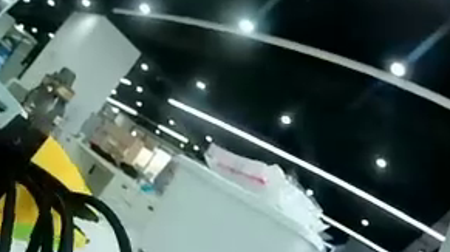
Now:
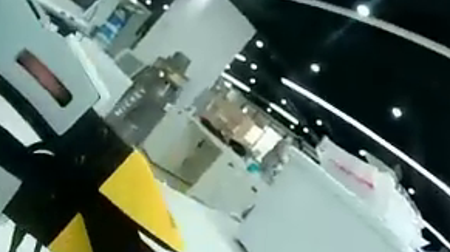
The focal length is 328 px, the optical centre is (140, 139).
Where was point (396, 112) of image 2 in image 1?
[285, 119]
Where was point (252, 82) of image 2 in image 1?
[139, 105]
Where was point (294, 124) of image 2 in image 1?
[184, 143]
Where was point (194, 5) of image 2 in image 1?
[79, 31]
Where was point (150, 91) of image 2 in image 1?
[40, 106]
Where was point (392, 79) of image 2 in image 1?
[278, 90]
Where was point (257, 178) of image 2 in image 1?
[152, 197]
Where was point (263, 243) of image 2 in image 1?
[166, 249]
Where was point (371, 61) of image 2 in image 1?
[257, 73]
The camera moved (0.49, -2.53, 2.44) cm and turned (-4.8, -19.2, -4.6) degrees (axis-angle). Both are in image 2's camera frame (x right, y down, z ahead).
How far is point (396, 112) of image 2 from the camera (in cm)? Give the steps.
Same point in image 1: (285, 119)
Lens distortion: too large to triangulate
Depth by eye ≈ 356.2 cm
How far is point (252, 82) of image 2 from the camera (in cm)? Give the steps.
Same point in image 1: (139, 105)
Lens distortion: too large to triangulate
Depth by eye ≈ 554.1 cm
